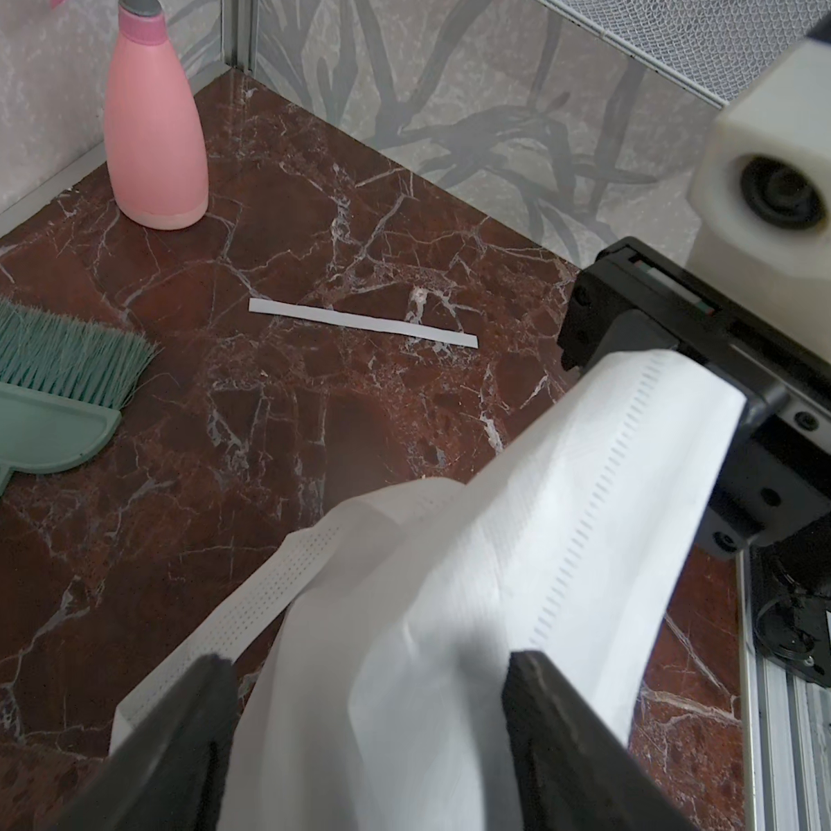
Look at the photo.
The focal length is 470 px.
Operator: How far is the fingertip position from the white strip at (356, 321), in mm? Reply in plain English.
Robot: Roughly 379 mm.
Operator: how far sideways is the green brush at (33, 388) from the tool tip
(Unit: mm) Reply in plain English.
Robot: About 239 mm left.
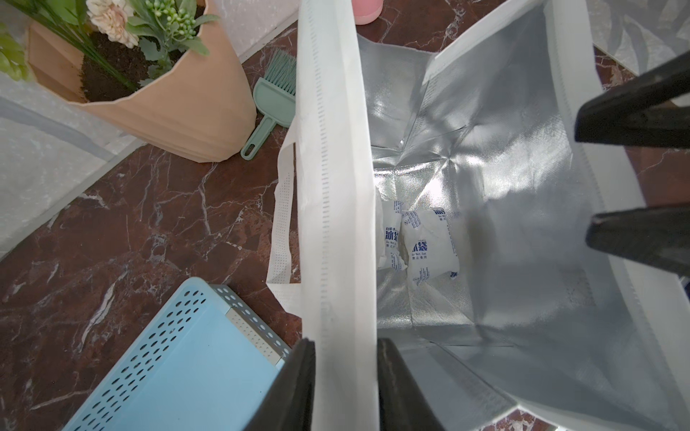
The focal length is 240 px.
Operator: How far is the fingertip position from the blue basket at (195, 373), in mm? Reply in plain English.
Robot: Roughly 363 mm.
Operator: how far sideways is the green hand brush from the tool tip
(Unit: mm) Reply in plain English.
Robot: About 122 mm left.
